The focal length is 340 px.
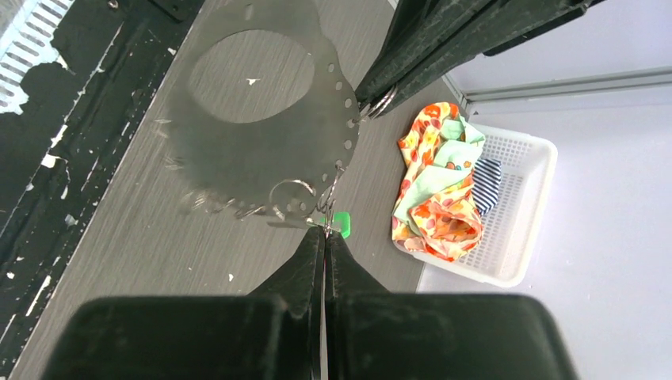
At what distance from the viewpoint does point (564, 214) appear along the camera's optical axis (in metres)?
0.733

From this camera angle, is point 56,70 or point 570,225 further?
point 570,225

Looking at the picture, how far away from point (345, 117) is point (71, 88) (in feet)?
1.095

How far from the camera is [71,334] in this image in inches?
1.26

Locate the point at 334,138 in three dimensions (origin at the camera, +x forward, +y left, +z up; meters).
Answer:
(0.156, -0.001, 0.025)

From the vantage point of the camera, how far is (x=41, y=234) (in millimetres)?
337

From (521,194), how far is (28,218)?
33.30 inches

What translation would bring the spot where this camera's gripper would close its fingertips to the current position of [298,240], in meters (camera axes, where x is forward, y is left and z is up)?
(0.421, 0.052, -0.058)

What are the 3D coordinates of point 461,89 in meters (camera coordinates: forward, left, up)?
(0.984, -0.374, 0.304)

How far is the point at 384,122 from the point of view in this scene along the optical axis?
0.701 metres

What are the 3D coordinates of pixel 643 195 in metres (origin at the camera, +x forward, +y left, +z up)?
(0.658, -0.606, -0.002)

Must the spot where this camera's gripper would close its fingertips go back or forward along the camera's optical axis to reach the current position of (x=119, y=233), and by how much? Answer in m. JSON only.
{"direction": "forward", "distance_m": 0.236}

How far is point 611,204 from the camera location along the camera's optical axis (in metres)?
0.686

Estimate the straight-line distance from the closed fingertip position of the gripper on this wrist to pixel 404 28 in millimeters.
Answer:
99

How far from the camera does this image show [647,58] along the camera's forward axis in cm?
68.6

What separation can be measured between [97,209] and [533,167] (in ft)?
2.680

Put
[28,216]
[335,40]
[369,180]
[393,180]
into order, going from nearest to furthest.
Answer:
[28,216]
[335,40]
[369,180]
[393,180]

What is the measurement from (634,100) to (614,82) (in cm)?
5.5

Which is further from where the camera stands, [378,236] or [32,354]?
[378,236]

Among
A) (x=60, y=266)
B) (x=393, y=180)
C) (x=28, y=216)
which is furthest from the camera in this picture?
(x=393, y=180)

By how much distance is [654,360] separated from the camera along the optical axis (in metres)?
0.569

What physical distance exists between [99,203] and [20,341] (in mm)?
149

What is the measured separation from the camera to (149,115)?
1.299 feet

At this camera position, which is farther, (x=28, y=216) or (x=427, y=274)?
(x=427, y=274)

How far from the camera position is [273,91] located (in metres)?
0.511

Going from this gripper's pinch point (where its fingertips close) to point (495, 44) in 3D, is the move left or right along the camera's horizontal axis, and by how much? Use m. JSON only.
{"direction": "right", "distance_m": 0.066}

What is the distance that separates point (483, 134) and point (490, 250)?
25.6 cm
